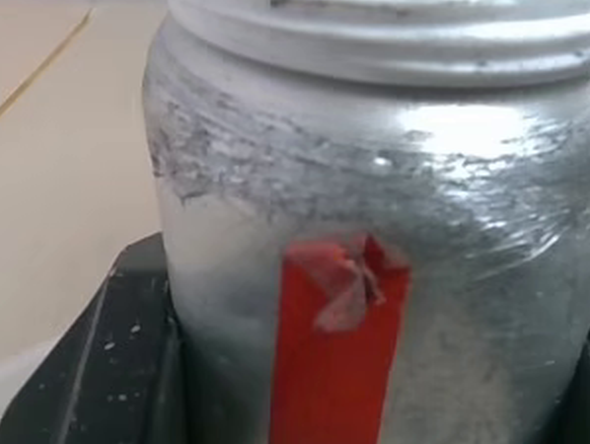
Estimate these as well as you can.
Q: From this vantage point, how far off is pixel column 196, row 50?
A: roughly 60 millimetres
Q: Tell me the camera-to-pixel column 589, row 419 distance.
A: roughly 70 millimetres
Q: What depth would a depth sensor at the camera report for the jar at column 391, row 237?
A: roughly 57 millimetres
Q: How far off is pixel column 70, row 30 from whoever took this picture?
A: roughly 604 millimetres
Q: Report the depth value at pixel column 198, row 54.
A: roughly 60 millimetres
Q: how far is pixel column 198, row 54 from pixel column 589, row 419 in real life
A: roughly 46 millimetres
